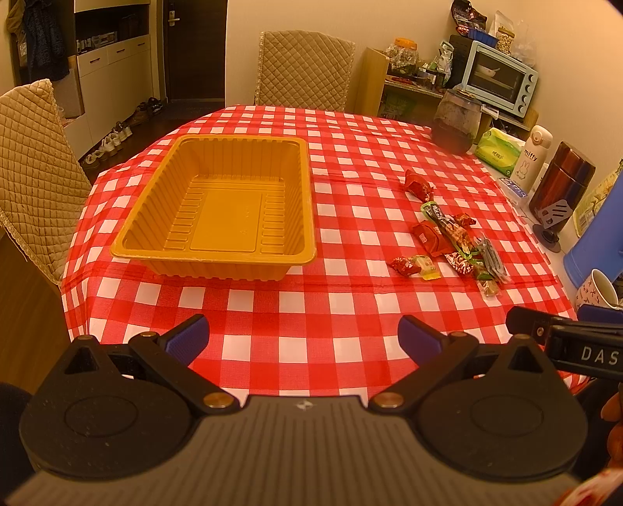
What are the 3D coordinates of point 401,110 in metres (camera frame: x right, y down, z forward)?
(0.548, -0.757, 1.437)

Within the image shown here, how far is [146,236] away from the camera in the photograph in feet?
1.007

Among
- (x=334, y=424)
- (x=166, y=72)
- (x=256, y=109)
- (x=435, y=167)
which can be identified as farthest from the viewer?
(x=166, y=72)

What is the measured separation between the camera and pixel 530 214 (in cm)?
52.7

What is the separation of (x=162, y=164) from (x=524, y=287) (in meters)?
0.580

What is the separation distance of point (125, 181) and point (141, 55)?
2.802 meters

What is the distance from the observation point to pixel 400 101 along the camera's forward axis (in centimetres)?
140.6

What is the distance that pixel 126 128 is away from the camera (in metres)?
2.090

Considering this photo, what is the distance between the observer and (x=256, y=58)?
1.279m

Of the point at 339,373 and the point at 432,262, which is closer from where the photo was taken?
the point at 339,373

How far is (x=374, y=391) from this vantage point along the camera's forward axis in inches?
9.68

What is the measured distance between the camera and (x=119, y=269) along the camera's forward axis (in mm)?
305

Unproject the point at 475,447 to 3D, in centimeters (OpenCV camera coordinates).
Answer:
(3.3, 3.9, 3.8)

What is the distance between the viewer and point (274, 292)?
31.6cm

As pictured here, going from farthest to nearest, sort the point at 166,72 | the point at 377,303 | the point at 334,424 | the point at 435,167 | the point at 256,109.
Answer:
the point at 166,72 > the point at 256,109 > the point at 435,167 > the point at 377,303 > the point at 334,424

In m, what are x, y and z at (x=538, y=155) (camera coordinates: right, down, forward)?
(0.565, -0.217, 0.503)

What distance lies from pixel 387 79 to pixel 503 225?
2.869 ft

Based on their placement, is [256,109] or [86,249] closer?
[86,249]

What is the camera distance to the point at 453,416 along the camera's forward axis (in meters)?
0.049

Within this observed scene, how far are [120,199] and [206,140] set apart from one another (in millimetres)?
172

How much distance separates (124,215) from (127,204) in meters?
0.026

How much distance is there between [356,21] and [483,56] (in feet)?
2.139

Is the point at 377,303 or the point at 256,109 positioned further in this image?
the point at 256,109
